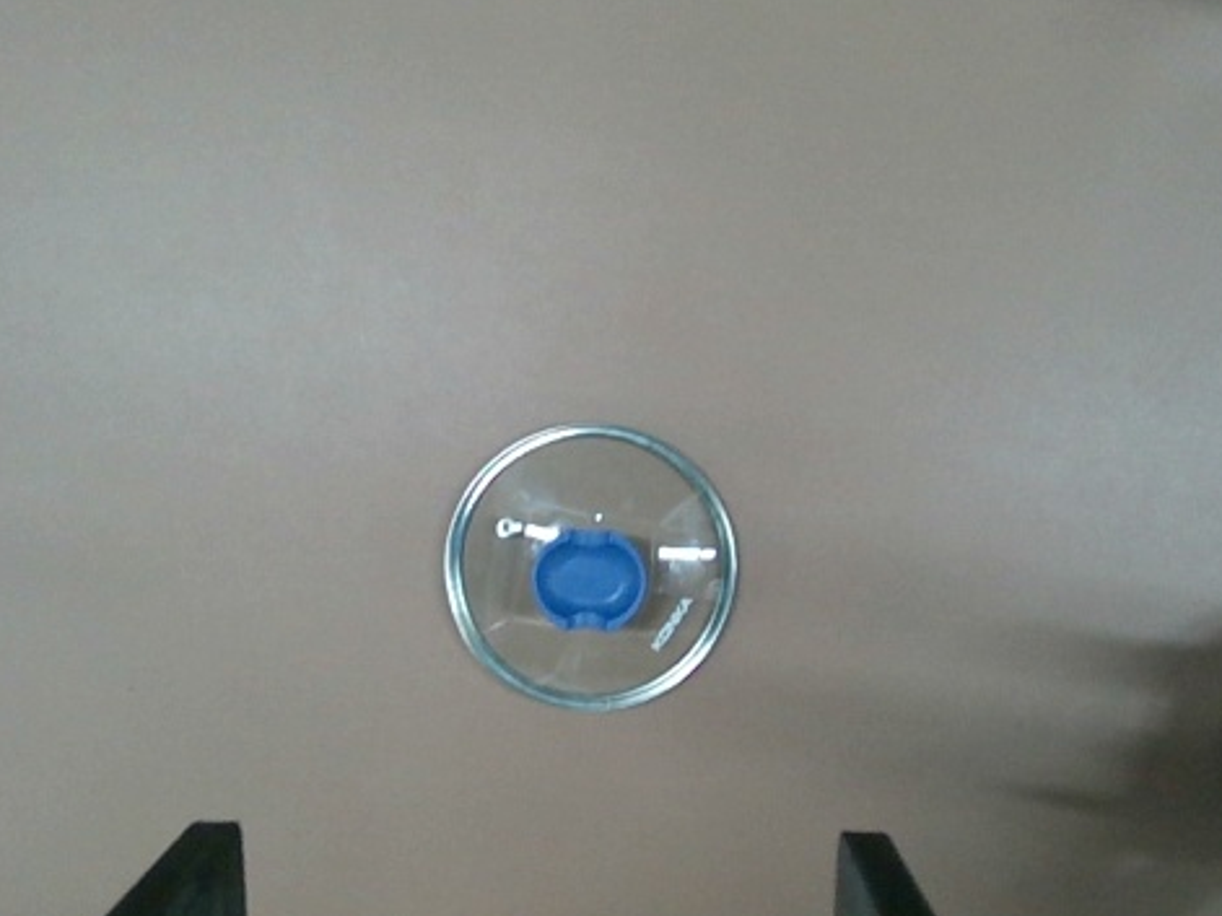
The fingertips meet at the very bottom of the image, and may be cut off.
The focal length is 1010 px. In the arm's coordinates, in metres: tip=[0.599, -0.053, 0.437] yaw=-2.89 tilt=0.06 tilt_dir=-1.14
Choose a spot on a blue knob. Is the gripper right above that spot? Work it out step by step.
Blue knob: at (587, 574)
Going straight down, the gripper lands at: (595, 599)
Error right in the image ≈ -0.004 m
Error up in the image ≈ 0.013 m
Image right, in the arm's axes = (cos(yaw), sin(yaw)) = (cos(-2.89), sin(-2.89)) = (-0.969, -0.249)
Image up, in the arm's axes = (-sin(yaw), cos(yaw)) = (0.249, -0.969)
Move = error right × image right + error up × image up = -0.004 × (-0.969, -0.249) + 0.013 × (0.249, -0.969) = (0.007, -0.012) m
Goal = tip + move = (0.599, -0.053) + (0.007, -0.012) = (0.606, -0.065) m
Length of the move = √(0.007² + (-0.012)²) = 0.014 m
Lined up (within 0.02 m)? 0.014 < 0.02, so yes
